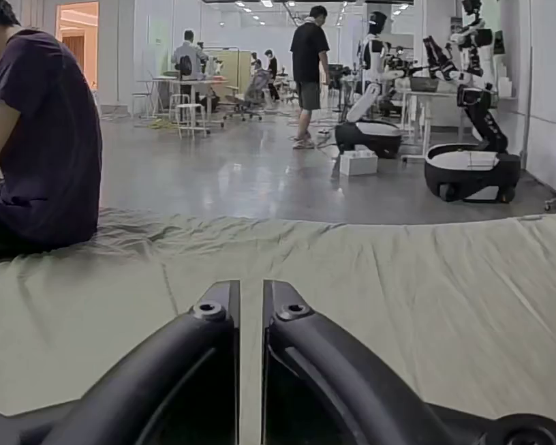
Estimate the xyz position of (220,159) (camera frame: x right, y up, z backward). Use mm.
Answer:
(-613, 666, -4068)

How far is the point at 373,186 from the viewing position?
3.134 m

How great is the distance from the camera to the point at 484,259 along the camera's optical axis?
81.2 centimetres

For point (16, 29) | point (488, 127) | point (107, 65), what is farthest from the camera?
point (107, 65)

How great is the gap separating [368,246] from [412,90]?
3.395 m

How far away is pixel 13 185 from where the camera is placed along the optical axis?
2.503 ft

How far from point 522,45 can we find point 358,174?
202.9 centimetres

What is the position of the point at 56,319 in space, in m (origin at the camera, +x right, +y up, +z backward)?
(-0.350, -0.178, -0.566)

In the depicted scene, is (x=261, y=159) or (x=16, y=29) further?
(x=261, y=159)

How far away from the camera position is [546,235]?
894 millimetres

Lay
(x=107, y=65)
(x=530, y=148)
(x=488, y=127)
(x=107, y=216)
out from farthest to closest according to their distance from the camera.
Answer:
(x=107, y=65) > (x=530, y=148) > (x=488, y=127) > (x=107, y=216)

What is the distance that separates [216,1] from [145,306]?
7304 mm

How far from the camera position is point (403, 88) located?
3.784 metres

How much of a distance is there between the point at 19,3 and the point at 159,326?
7.889 m

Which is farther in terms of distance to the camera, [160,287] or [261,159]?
[261,159]

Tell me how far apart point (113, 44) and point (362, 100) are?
501.0 centimetres

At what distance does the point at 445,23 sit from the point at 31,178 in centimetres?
589.5

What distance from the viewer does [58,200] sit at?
78.0 cm

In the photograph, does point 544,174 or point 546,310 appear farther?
point 544,174

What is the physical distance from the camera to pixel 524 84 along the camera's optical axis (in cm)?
300.8

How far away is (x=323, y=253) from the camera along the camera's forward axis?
879 millimetres

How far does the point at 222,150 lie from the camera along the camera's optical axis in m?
4.424

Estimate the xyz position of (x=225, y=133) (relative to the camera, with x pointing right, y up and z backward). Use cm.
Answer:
(-74.5, 123.7, -533.7)
